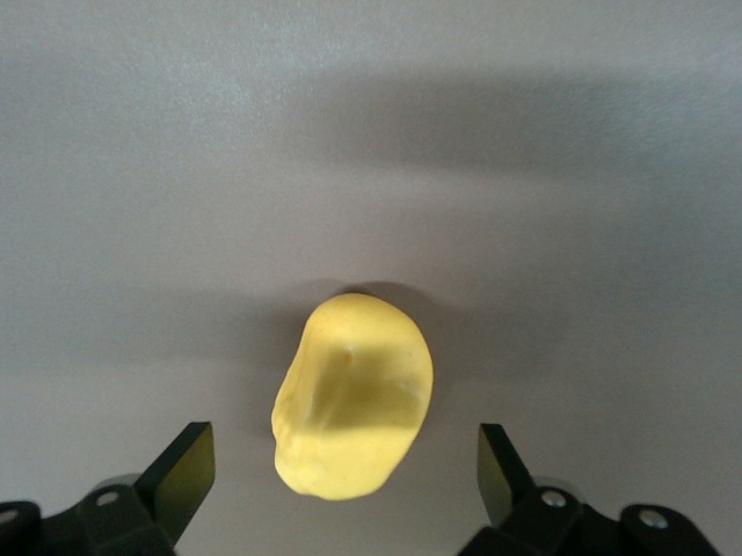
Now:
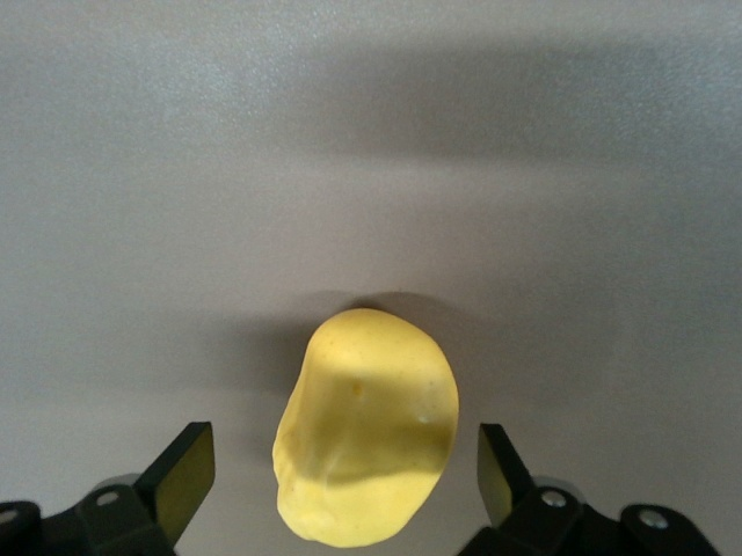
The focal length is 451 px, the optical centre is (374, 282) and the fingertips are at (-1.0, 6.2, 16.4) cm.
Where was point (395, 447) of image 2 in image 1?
[378, 408]
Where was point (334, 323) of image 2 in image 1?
[330, 304]
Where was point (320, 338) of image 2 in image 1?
[318, 316]
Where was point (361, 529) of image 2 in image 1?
[348, 481]
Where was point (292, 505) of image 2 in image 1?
[289, 459]
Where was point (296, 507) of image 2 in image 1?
[292, 461]
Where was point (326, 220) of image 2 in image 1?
[324, 218]
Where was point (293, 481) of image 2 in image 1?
[291, 437]
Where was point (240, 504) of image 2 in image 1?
[239, 475]
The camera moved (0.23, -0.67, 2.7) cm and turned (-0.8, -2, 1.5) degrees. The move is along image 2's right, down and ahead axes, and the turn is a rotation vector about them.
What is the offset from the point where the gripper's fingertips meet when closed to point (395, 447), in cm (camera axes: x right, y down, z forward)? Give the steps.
Match in image 1: (378, 408)
Lens distortion: small
Corrected for the turn = (378, 408) rotated by (0.8, 2, -1.5) degrees = (397, 401)
Disparity in y = 401 - 447 = -46 px
Pixels from centre = 401 - 282 = 119 px
Depth = (focal length * move down - pixels from centre * move ahead) / disparity = (451 * (-0.67) - 119 * 2.7) / (-46) = (-302.17 - 321.3) / (-46) = -623.47 / (-46) = 13.6 cm
Right of the camera = (x - centre x) * depth / focal length = (395 - 374) * 13.6 / 451 = 0.6 cm
Down from the camera = (y - centre y) * depth / focal length = (447 - 282) * 13.6 / 451 = 5.0 cm
Offset = (right, down, depth) - fingertips = (0.6, 5.0, 13.6) - (-1.0, 6.2, 16.4) = (1.6, -1.2, -2.8) cm
Would the fingertips close on that exact spot? maybe
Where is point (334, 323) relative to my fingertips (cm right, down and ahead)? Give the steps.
Match in image 1: (330, 304)
Lens distortion: small
Corrected for the turn = (330, 304) rotated by (0.8, 2, -1.5) degrees = (346, 299)
Disparity in y = 299 - 323 = -24 px
Pixels from centre = 299 - 282 = 17 px
Depth = (focal length * move down - pixels from centre * move ahead) / disparity = (451 * (-0.67) - 17 * 2.7) / (-24) = (-302.17 - 45.9) / (-24) = -348.07 / (-24) = 14.5 cm
Right of the camera = (x - centre x) * depth / focal length = (334 - 374) * 14.5 / 451 = -1.3 cm
Down from the camera = (y - centre y) * depth / focal length = (323 - 282) * 14.5 / 451 = 1.3 cm
Offset = (right, down, depth) - fingertips = (-1.3, 1.3, 14.5) - (-1.0, 6.2, 16.4) = (-0.3, -4.9, -1.9) cm
Would the fingertips close on that exact spot? no
